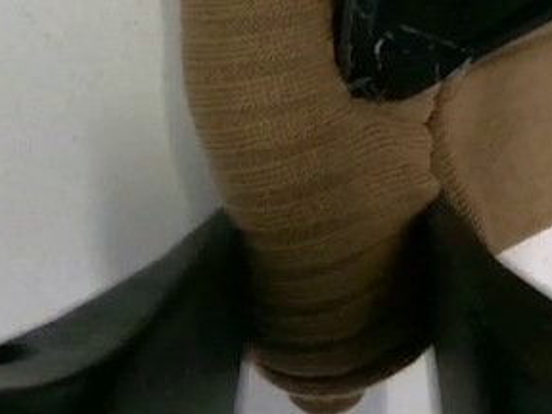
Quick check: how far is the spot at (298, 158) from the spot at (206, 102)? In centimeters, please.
1.7 cm.
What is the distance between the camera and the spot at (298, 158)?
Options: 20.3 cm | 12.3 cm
12.3 cm
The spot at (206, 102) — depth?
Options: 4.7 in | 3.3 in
4.7 in
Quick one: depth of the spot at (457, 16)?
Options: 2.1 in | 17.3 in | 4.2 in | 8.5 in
4.2 in
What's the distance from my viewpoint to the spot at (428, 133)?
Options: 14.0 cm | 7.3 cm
14.0 cm
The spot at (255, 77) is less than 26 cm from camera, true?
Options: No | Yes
Yes
